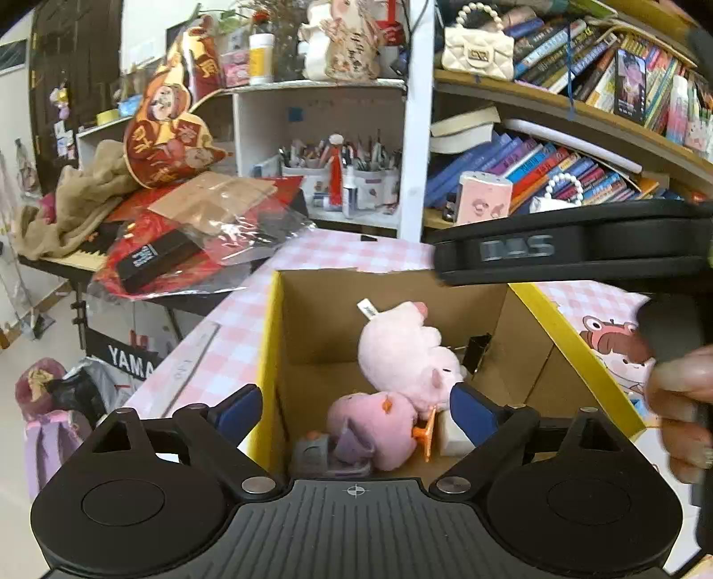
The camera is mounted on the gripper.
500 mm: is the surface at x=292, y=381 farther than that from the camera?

No.

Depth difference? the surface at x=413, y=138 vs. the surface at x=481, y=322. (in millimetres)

Taking the surface at x=481, y=322 as the reference, the surface at x=413, y=138 is farther away by 184 mm.

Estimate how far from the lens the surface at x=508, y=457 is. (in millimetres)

Relative to the camera, the surface at x=508, y=457 sits at a depth of 69 mm.

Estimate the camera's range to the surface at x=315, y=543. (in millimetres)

The depth of the surface at x=315, y=543 is 45 mm.

